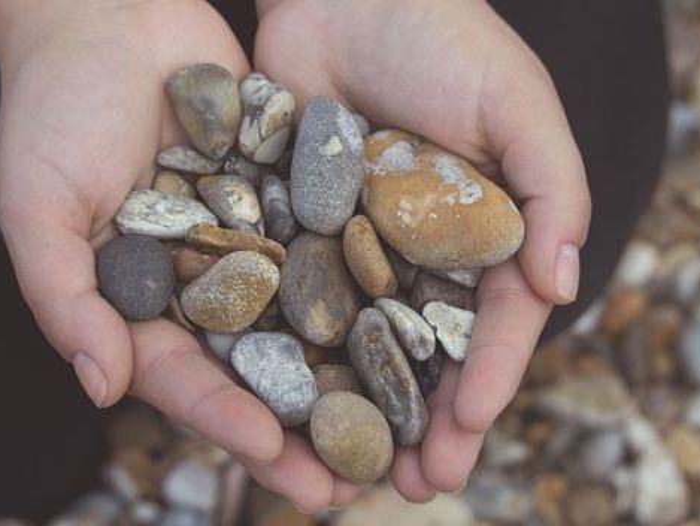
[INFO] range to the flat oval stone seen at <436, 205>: 562 millimeters
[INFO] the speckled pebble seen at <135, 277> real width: 23 millimeters
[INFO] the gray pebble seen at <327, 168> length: 44 millimeters
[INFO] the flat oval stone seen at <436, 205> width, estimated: 36 millimeters
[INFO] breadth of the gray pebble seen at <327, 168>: 23 millimeters
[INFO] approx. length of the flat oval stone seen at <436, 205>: 58 millimeters
